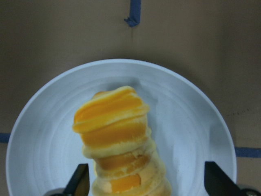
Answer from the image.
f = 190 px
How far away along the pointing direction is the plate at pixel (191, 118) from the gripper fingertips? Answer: 0.021 m
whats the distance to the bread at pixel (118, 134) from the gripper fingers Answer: 0.042 m
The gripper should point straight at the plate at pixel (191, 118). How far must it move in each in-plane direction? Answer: right by 0.045 m, then up by 0.036 m
